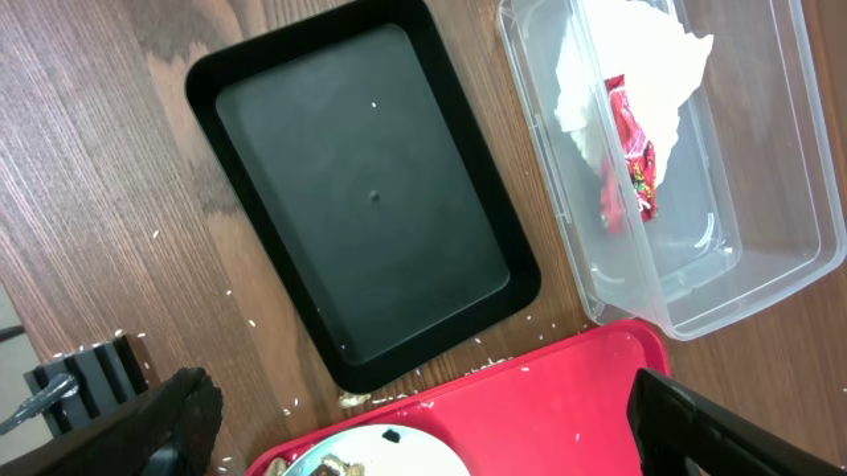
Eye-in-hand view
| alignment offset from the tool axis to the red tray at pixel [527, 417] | Right by 9.7 centimetres, then down by 25.4 centimetres |
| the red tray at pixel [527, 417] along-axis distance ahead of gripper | 21.6 centimetres |
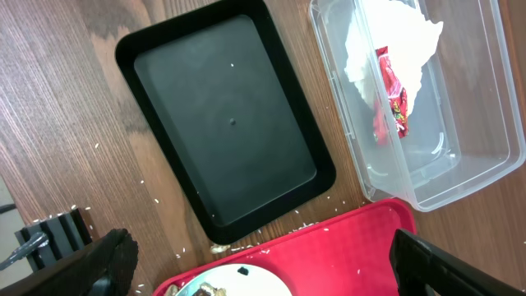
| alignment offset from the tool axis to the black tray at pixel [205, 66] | Left by 7.4 centimetres, then up by 1.6 centimetres |
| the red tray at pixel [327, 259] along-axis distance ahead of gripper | 21.6 centimetres |
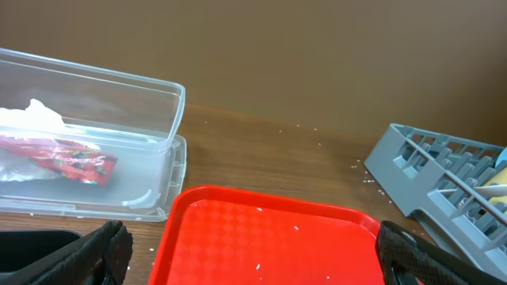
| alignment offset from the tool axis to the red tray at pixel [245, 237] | Left by 0.9 centimetres, then down by 16.3 centimetres |
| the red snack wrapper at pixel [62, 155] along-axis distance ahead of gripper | 18.3 centimetres |
